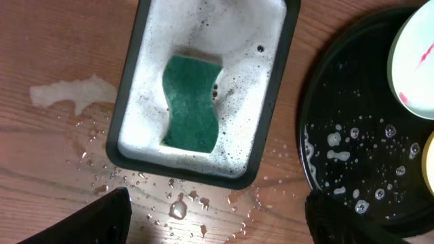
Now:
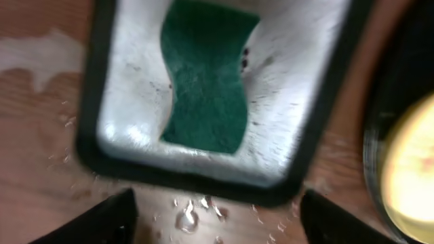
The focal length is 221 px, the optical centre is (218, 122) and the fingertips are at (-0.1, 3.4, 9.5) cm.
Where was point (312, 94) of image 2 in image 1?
[260, 112]
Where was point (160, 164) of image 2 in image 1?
[160, 162]
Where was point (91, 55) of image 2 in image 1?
[120, 90]
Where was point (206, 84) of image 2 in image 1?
[191, 106]
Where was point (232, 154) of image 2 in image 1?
[209, 154]
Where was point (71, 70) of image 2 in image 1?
[102, 100]
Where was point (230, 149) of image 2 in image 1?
[207, 149]
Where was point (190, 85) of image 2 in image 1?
[180, 107]
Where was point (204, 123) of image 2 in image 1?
[190, 131]
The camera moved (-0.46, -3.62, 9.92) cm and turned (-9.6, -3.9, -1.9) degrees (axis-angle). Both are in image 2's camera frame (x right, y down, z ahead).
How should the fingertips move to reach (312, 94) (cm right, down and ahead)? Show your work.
In image 1: (260, 112)
Lens distortion: small
With the camera's turn undone = (260, 112) rotated by (9.6, 3.9, 1.9) degrees = (278, 76)
Shift in x = 278 - 312 = -34 px
Pixels from centre = 278 - 218 = 60 px
Depth = (focal length * move right - pixels from centre * move ahead) / shift = (221 * (-0.46) - 60 * 9.92) / (-34) = (-101.66 - 595.2) / (-34) = -696.86 / (-34) = 20.5 cm
Right of the camera = (x - centre x) * depth / focal length = (312 - 218) * 20.5 / 221 = 8.7 cm
Down from the camera = (y - centre y) * depth / focal length = (94 - 122) * 20.5 / 221 = -2.6 cm
From the fingertips = (right, down, depth) - fingertips = (8.7, -2.6, 20.5) - (-0.1, 3.4, 9.5) = (8.8, -6.0, 11.0) cm
Would the fingertips close on that exact spot? no
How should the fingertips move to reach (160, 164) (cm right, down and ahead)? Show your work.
In image 1: (160, 162)
Lens distortion: small
With the camera's turn undone = (160, 162) rotated by (9.6, 3.9, 1.9) degrees = (176, 123)
Shift in y = 123 - 164 = -41 px
Pixels from centre = 123 - 122 = 1 px
Depth = (focal length * move down - pixels from centre * move ahead) / shift = (221 * (-3.62) - 1 * 9.92) / (-41) = (-800.02 - 9.92) / (-41) = -809.94 / (-41) = 19.8 cm
Right of the camera = (x - centre x) * depth / focal length = (160 - 218) * 19.8 / 221 = -5.2 cm
Down from the camera = (y - centre y) * depth / focal length = (164 - 122) * 19.8 / 221 = 3.8 cm
From the fingertips = (right, down, depth) - fingertips = (-5.2, 3.8, 19.8) - (-0.1, 3.4, 9.5) = (-5.1, 0.4, 10.3) cm
Would the fingertips close on that exact spot? no
